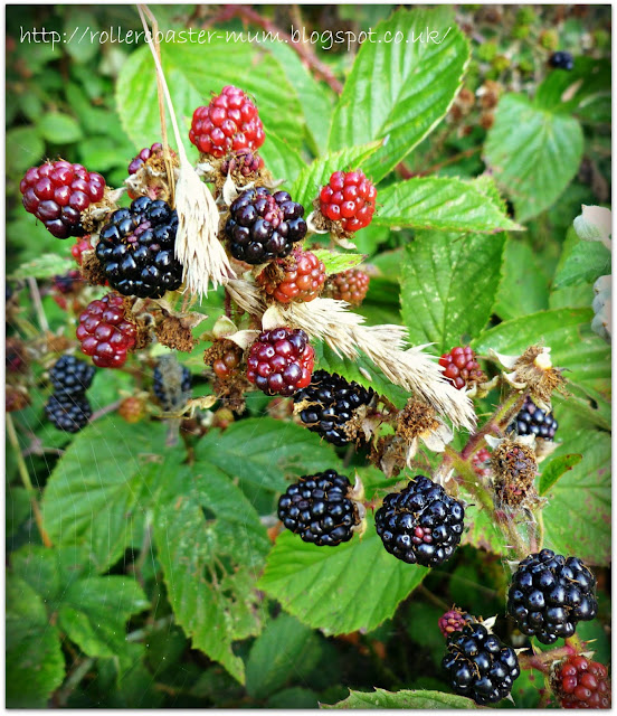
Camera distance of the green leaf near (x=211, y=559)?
204 millimeters or so.
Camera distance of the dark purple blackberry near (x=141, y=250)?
139 millimeters or so.
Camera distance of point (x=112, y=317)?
155 millimeters or so.
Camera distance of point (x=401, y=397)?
159 millimeters or so.
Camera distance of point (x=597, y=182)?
298 millimeters or so.
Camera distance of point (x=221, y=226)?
143 millimeters or so.
